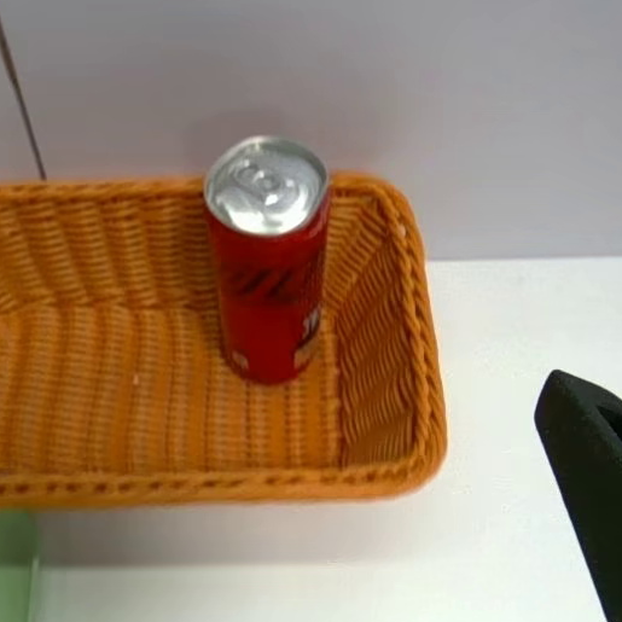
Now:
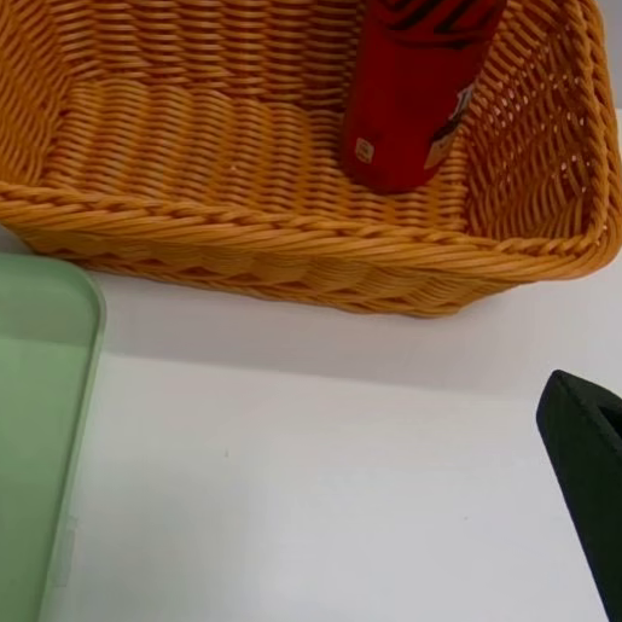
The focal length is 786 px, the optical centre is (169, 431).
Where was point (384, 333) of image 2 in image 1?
[281, 515]
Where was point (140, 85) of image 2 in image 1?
[51, 309]
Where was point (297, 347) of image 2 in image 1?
[207, 539]
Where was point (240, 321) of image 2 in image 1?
[157, 522]
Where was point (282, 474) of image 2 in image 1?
out of view
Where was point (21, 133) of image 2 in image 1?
out of view
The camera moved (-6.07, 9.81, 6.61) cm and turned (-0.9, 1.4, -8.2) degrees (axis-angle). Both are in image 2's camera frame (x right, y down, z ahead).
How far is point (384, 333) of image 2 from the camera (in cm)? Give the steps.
Same point in image 1: (281, 515)
Lens distortion: small
With the camera's turn undone = (281, 515) rotated by (0.9, -1.4, 8.2) degrees = (249, 516)
Disparity in y = 516 - 333 = 183 px
Pixels from centre = 516 - 431 = 85 px
Depth = (focal length * move down - pixels from centre * move ahead) / disparity = (786 * 9.81 - 85 * 6.61) / 183 = (7710.66 - 561.85) / 183 = 7148.81 / 183 = 39.1 cm
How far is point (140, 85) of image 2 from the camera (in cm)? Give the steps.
Same point in image 1: (51, 309)
Lens distortion: small
With the camera's turn undone = (51, 309) rotated by (0.9, -1.4, 8.2) degrees = (51, 279)
Disparity in y = 279 - 85 = 194 px
Pixels from centre = 279 - 431 = -152 px
Depth = (focal length * move down - pixels from centre * move ahead) / disparity = (786 * 9.81 - (-152) * 6.61) / 194 = (7710.66 - (-1004.72)) / 194 = 8715.38 / 194 = 44.9 cm
